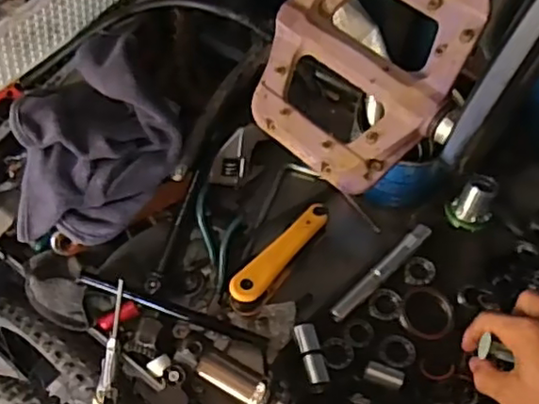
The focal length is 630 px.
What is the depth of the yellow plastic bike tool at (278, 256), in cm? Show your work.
Edges: (327, 209), (233, 303)
True size across the line of sight ≈ 12.7 cm
Size in the image = √((327 - 233)² + (303 - 209)²) = 133 px
Distance from the camera = focal length × true size / size in the image = 630 × 12.7 / 133 = 60.2 cm
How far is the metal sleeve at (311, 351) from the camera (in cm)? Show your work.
Edges: (301, 323), (322, 386)
True size across the line of sight ≈ 6.0 cm
Size in the image = √((322 - 301)² + (386 - 323)²) = 66 px
Distance from the camera = focal length × true size / size in the image = 630 × 6.0 / 66 = 57.3 cm
